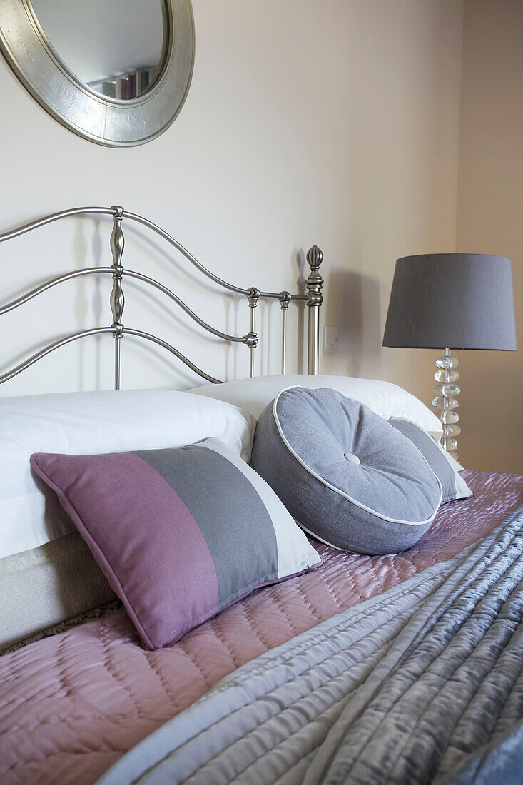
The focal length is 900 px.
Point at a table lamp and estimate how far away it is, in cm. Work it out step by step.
Position in the image: (451, 316)
Endpoints: (443, 447), (455, 253)
Size in the image = √((455 - 443)² + (447 - 253)²) = 194 px
Real size ≈ 54.6 cm
Depth = focal length × real size / size in the image = 900 × 54.6 / 194 = 253.3 cm
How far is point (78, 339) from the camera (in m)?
1.884
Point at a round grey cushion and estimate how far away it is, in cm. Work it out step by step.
Position in the image: (345, 472)
Endpoints: (264, 410), (424, 532)
Size in the image = √((424 - 264)² + (532 - 410)²) = 201 px
Real size ≈ 36.6 cm
Depth = focal length × real size / size in the image = 900 × 36.6 / 201 = 163.9 cm
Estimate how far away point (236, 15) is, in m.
2.253
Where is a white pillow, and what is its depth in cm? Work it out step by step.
Position in the image: (345, 385)
Endpoints: (188, 390), (437, 418)
Size in the image = √((437 - 188)² + (418 - 390)²) = 251 px
Real size ≈ 59.2 cm
Depth = focal length × real size / size in the image = 900 × 59.2 / 251 = 212.3 cm
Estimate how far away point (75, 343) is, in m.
1.876
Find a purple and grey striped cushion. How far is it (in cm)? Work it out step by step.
Position in the image: (177, 531)
Endpoints: (31, 462), (309, 568)
Size in the image = √((309 - 31)² + (568 - 462)²) = 298 px
Real size ≈ 45.3 cm
Depth = focal length × real size / size in the image = 900 × 45.3 / 298 = 136.8 cm
